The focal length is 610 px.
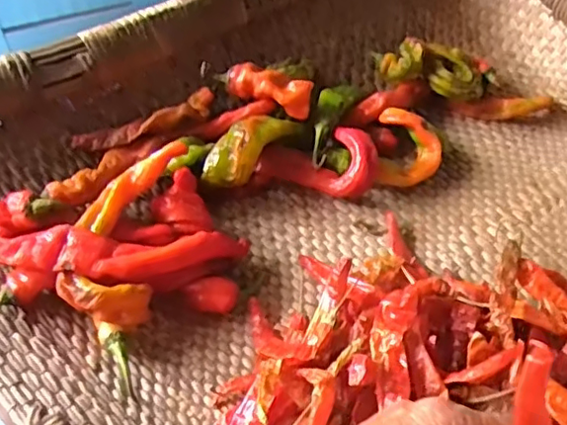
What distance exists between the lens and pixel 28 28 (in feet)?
3.50

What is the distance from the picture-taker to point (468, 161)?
0.55m

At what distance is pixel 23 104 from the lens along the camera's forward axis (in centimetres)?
43.2

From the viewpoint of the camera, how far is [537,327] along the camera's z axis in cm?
41.0

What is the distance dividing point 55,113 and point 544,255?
0.39 meters

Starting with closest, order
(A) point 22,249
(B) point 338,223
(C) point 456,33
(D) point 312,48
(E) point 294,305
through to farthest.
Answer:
(A) point 22,249 < (E) point 294,305 < (B) point 338,223 < (D) point 312,48 < (C) point 456,33

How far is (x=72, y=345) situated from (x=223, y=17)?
289mm

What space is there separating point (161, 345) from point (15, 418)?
9.9 cm

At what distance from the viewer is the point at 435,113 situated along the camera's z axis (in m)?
0.58

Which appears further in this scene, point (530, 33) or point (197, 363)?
point (530, 33)

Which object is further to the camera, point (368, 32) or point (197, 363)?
point (368, 32)

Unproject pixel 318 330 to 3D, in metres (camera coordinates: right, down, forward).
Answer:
(0.022, 0.073, 0.378)

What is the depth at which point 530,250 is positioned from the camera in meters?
0.48

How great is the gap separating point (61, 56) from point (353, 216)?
0.833ft

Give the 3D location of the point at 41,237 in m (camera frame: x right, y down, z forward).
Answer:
(-0.156, 0.016, 0.392)

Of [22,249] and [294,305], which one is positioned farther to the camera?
[294,305]

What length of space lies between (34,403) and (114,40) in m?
0.27

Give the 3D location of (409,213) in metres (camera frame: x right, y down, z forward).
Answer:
(0.103, 0.001, 0.496)

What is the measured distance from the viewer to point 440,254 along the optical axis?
1.540ft

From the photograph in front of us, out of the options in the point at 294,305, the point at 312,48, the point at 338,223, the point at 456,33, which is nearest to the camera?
the point at 294,305

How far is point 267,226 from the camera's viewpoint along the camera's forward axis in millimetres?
482

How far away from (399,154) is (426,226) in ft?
0.28

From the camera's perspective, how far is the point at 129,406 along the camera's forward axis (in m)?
0.38
